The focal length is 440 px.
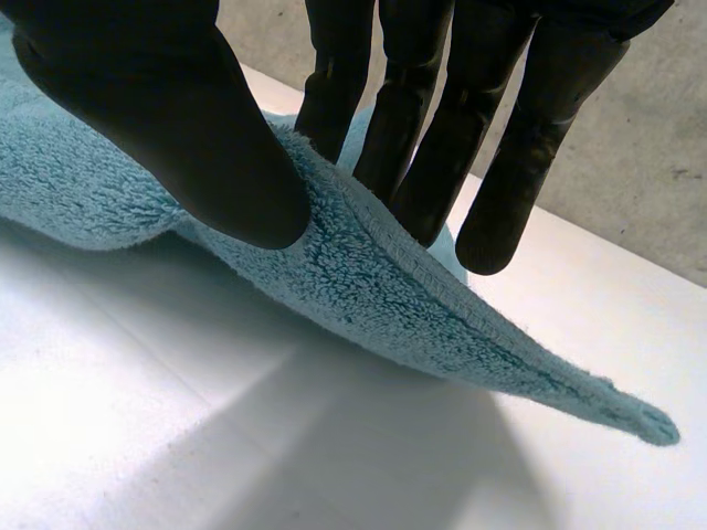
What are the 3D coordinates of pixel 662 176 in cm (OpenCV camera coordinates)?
(37.4, -10.2, 51.6)

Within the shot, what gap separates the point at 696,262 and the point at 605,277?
14.4 cm

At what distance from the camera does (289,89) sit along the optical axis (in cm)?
72.0

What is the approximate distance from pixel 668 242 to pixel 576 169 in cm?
14.2

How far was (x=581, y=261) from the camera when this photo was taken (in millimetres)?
498

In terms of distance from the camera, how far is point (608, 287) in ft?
1.52

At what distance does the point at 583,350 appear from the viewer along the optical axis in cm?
36.2

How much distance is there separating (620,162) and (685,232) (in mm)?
113

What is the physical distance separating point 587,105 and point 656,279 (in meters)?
0.23

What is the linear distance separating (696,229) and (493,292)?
0.32m

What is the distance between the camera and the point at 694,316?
456mm

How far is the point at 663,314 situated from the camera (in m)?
0.45

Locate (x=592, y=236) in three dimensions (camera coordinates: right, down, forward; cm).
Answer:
(31.5, -3.2, 56.2)

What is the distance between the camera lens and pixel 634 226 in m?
0.55

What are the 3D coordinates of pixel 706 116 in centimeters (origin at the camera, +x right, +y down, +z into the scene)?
(39.8, -16.2, 48.1)

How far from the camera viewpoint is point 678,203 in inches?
20.31

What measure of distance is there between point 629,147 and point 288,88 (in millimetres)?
507

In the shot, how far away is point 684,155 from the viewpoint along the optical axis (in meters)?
0.50
